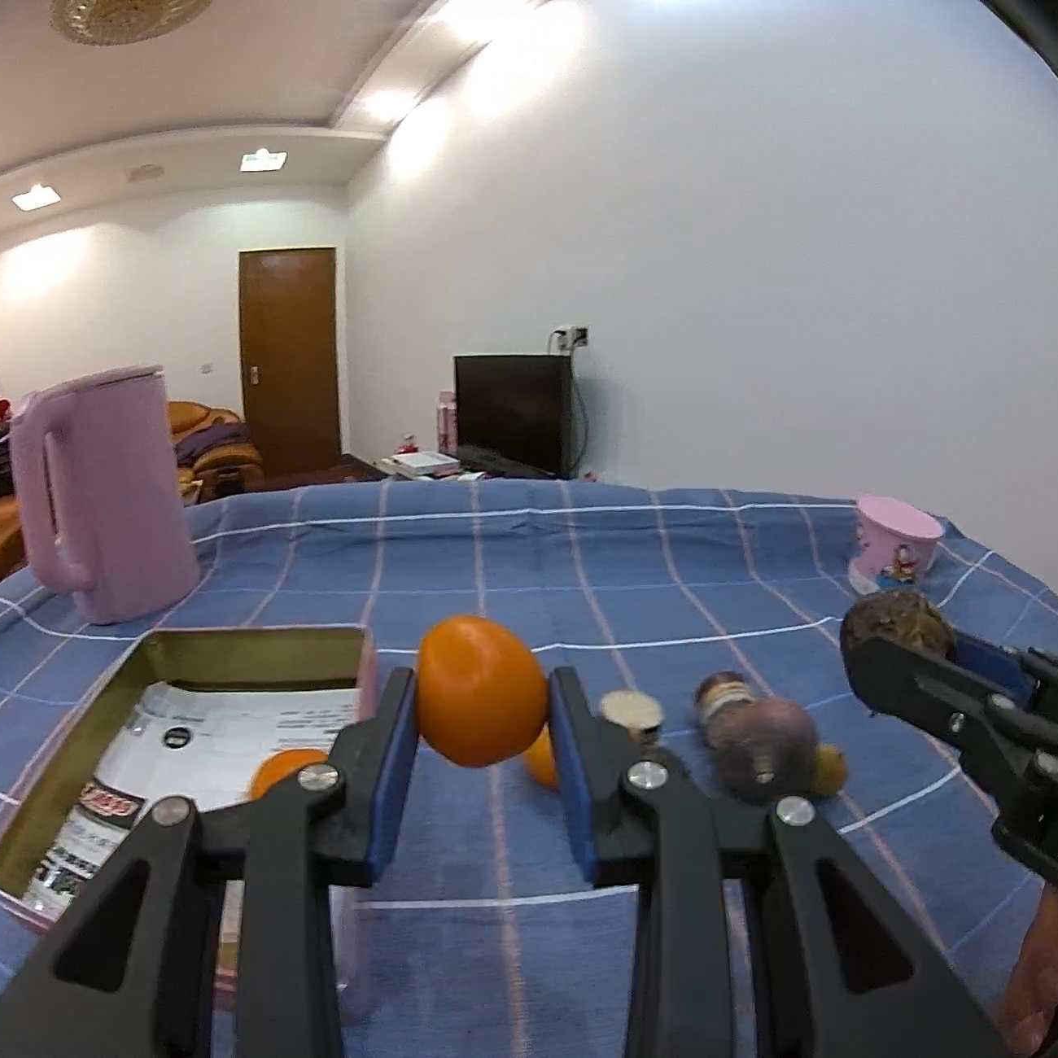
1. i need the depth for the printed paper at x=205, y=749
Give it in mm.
Approximately 225 mm.
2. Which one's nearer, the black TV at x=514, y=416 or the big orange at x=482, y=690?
The big orange.
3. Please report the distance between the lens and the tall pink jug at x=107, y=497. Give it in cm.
Depth: 32.2 cm.
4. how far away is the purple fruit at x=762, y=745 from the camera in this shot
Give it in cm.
The purple fruit at x=762, y=745 sits about 18.3 cm away.
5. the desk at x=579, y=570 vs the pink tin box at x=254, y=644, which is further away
The desk is the farther one.
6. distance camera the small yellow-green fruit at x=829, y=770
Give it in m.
That's 0.182 m.
